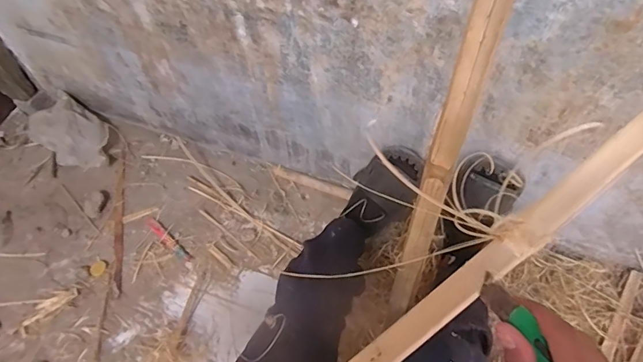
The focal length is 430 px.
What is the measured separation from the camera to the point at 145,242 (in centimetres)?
110.7

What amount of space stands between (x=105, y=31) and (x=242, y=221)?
55.9 centimetres

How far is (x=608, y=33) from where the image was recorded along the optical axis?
600mm

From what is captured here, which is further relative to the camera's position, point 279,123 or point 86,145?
point 86,145

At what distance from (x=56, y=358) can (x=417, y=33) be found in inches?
40.08

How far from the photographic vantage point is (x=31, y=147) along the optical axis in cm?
129.8

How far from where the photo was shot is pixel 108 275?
1066 millimetres

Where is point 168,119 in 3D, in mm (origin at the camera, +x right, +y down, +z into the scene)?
(-435, -175, 1235)

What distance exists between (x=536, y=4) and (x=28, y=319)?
3.978ft

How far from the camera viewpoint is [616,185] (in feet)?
2.698

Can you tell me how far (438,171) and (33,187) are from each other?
1209 millimetres

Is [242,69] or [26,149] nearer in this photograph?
[242,69]

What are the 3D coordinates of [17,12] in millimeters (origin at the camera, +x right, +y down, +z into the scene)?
(-780, -431, 1113)

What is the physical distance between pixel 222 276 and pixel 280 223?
19.4 cm

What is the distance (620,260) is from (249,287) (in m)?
0.858

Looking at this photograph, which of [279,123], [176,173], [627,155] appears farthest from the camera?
[176,173]

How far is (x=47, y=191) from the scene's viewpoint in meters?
1.236

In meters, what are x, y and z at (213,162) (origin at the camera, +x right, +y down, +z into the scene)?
(-0.309, -0.054, 1.242)

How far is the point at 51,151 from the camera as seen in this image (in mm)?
1248

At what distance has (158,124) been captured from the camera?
127.4 cm

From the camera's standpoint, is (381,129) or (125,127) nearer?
(381,129)

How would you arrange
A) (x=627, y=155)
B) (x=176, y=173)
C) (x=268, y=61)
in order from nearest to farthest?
(x=627, y=155), (x=268, y=61), (x=176, y=173)

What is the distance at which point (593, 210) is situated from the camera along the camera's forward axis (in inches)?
35.15
